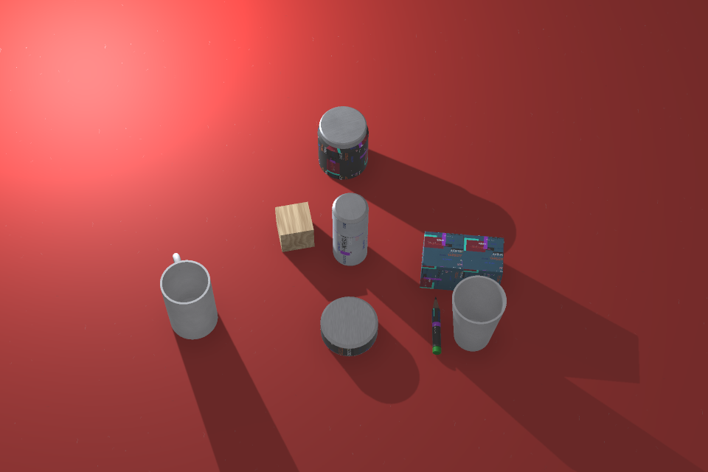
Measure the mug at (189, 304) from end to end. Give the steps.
Physical span ≈ 12.9 cm
Endpoints: (179, 256), (197, 339)
Apparent span = √((197 − 179)² + (339 − 256)²) = 85 px
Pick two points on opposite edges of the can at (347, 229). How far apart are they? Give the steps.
Physical span ≈ 5.1 cm
Endpoints: (332, 229), (367, 229)
Apparent span = 367 − 332 = 35 px
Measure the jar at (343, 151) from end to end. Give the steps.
Physical span ≈ 11.8 cm
Endpoints: (343, 106), (343, 179)
Apparent span = 179 − 106 = 73 px
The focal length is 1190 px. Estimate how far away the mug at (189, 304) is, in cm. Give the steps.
Depth = focal length × physical span ÷ apparent span = 1190 × 12.9 ÷ 85 = 180.6 cm
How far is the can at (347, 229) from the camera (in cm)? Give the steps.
Depth = focal length × physical span ÷ apparent span = 1190 × 5.1 ÷ 35 = 173.4 cm
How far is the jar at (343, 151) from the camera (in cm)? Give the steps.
Depth = focal length × physical span ÷ apparent span = 1190 × 11.8 ÷ 73 = 192.4 cm
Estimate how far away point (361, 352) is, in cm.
174.4
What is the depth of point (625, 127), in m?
1.96
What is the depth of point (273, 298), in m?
1.80
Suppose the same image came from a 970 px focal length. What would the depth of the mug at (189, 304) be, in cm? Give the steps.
Depth = focal length × physical span ÷ apparent span = 970 × 12.9 ÷ 85 = 147.2 cm
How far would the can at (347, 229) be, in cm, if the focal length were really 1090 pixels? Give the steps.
Depth = focal length × physical span ÷ apparent span = 1090 × 5.1 ÷ 35 = 158.8 cm
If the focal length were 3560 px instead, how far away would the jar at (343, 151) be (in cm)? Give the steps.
Depth = focal length × physical span ÷ apparent span = 3560 × 11.8 ÷ 73 = 575.5 cm
